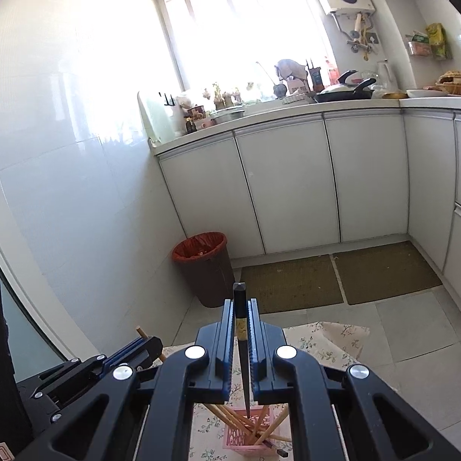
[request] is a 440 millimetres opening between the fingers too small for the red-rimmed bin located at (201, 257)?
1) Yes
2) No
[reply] 2) No
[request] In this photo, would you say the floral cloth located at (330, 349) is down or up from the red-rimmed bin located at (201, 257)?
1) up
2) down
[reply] 2) down
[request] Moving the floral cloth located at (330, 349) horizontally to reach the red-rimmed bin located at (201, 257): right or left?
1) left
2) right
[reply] 1) left
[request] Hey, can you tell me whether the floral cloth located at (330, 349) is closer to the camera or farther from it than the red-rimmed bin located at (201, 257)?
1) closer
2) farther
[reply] 1) closer
